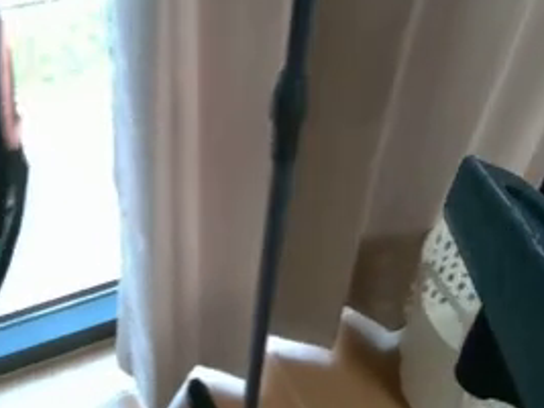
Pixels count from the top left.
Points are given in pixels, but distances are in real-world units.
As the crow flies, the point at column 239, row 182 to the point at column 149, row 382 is 16.8 inches.
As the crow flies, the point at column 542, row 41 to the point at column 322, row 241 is 17.8 inches.
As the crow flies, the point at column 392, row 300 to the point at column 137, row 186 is 27.5 inches.
